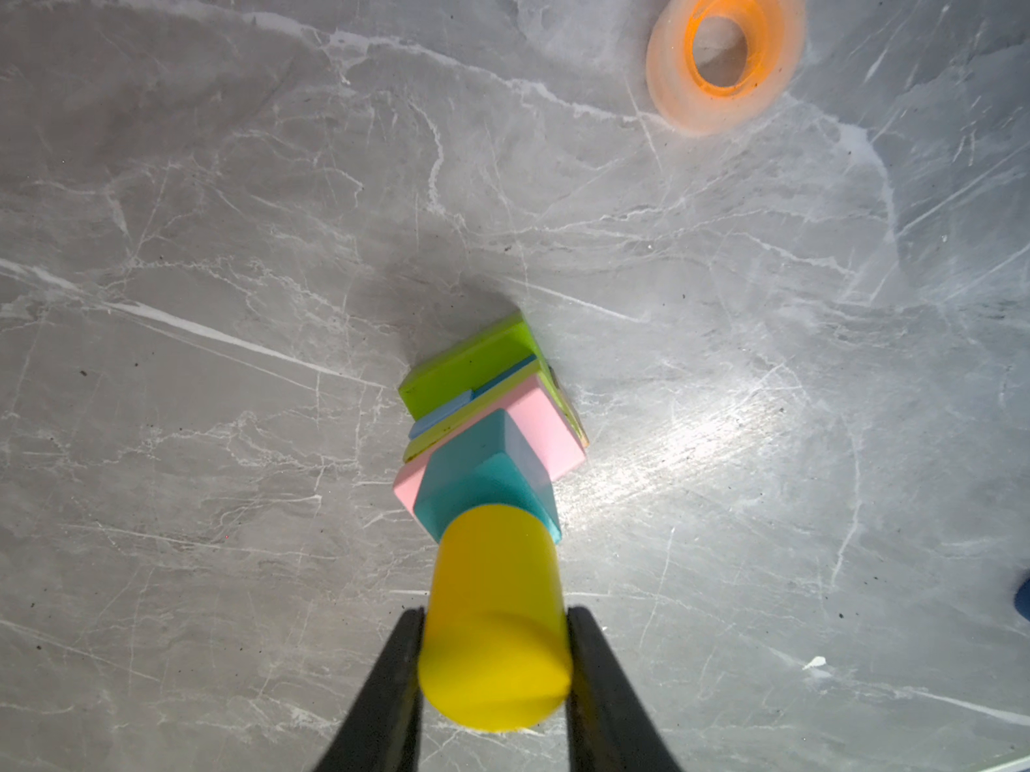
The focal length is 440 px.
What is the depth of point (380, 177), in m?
0.191
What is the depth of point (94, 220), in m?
0.199
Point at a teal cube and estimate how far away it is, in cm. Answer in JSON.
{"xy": [483, 468], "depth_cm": 11.2}
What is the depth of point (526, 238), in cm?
19.6
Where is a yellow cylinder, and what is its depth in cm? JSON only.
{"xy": [496, 658], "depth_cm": 8.1}
